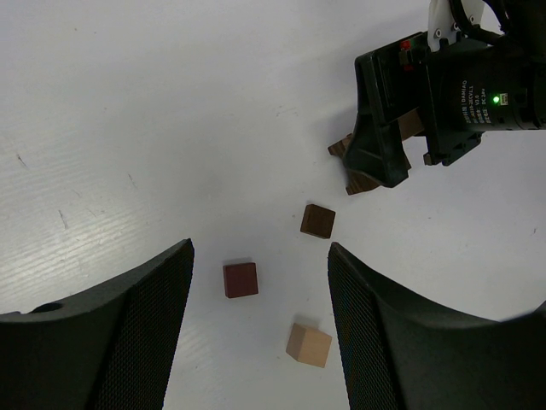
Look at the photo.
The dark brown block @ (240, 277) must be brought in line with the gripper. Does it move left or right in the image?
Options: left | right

right

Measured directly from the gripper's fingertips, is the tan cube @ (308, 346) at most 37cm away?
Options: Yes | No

Yes

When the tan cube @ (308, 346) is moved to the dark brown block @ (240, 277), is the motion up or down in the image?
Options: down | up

up

